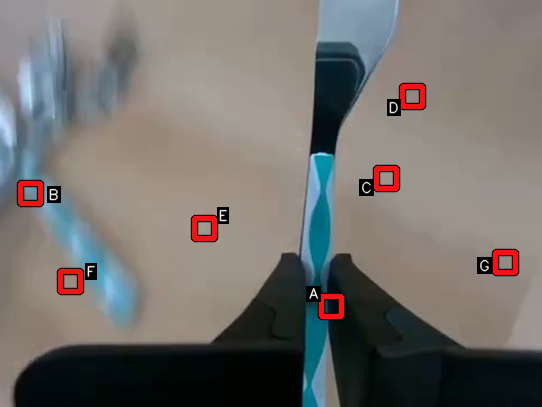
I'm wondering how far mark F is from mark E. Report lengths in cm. 9.4cm
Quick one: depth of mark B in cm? 24.7cm
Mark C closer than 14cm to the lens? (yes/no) no
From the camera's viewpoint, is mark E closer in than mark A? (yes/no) no
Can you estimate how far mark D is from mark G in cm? 10.1cm
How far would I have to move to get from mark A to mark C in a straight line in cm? 12.8cm
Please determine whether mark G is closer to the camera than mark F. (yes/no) yes
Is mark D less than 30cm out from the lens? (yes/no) yes
